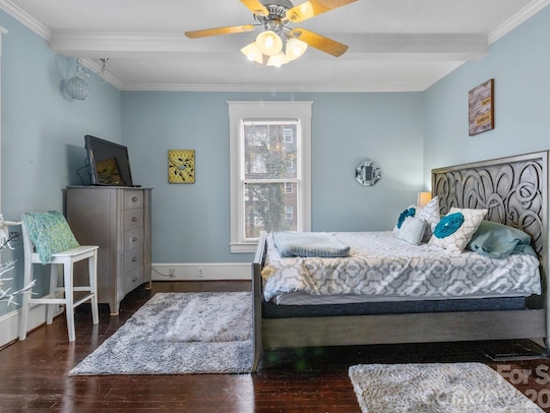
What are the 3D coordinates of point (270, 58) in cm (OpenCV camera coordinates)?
(-3, -103, 227)

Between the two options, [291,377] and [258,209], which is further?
[258,209]

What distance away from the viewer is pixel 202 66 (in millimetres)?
3642

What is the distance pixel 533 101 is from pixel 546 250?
117cm

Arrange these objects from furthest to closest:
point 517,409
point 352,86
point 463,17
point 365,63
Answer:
point 352,86 → point 365,63 → point 463,17 → point 517,409

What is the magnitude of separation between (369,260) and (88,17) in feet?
9.63

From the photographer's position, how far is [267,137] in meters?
4.40

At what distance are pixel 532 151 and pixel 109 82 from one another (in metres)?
4.42

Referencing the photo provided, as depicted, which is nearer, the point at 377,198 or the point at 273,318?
the point at 273,318

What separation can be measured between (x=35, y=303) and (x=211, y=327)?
4.72 ft

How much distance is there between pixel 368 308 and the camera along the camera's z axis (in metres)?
2.24

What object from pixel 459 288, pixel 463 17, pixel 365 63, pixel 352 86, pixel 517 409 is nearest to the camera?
pixel 517 409

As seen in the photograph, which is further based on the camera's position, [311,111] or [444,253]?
[311,111]

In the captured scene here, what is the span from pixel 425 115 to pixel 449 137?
2.39 ft

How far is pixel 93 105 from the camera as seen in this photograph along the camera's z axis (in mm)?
3687

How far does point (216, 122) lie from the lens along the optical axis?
14.2 ft

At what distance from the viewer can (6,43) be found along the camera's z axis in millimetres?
2517

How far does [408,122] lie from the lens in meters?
4.40

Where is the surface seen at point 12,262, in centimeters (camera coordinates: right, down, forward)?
(-202, 43, 253)

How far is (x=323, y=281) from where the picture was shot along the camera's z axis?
7.03ft

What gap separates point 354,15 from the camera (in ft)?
8.69

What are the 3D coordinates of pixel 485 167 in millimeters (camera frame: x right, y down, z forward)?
(1901, -354, 2944)

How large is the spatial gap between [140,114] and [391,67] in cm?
318
